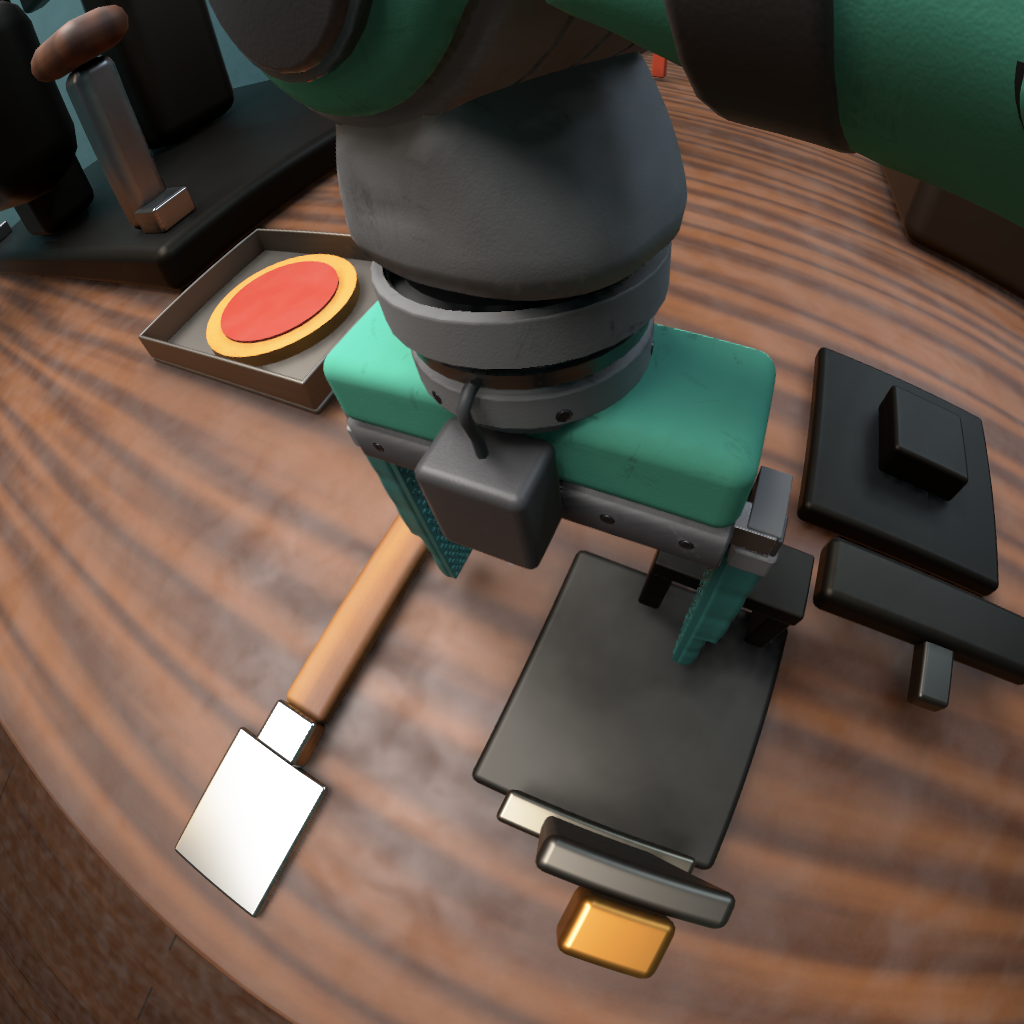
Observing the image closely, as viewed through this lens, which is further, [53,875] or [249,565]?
[53,875]

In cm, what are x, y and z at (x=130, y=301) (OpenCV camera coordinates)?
(-52.2, -28.8, 55.4)

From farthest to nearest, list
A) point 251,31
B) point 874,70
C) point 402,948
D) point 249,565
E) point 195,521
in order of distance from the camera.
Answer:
point 195,521 → point 249,565 → point 402,948 → point 251,31 → point 874,70

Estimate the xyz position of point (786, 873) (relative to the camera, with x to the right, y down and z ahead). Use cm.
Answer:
(15.2, 20.0, 21.7)

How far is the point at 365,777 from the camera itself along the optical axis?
264 millimetres

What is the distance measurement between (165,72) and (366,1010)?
1380mm

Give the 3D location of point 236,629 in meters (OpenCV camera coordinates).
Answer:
(-0.183, 0.078, 0.314)

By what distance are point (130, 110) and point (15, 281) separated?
73.5 cm

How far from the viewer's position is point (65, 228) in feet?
2.093

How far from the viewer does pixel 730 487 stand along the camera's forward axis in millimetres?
114

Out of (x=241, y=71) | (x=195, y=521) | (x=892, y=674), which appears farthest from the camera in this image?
(x=241, y=71)

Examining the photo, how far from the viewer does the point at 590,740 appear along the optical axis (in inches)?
10.18

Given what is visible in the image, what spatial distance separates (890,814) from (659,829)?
0.498ft

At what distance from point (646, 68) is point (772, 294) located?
46.1 cm

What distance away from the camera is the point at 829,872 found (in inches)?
8.38

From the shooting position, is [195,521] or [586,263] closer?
[586,263]

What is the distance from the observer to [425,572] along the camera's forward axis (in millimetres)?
328

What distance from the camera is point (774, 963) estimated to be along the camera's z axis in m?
0.190

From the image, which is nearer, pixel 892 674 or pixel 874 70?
pixel 874 70

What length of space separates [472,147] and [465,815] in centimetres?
28.7

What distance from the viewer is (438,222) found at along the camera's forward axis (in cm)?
7.7

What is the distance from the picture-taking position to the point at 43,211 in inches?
22.64

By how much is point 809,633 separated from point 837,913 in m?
0.176
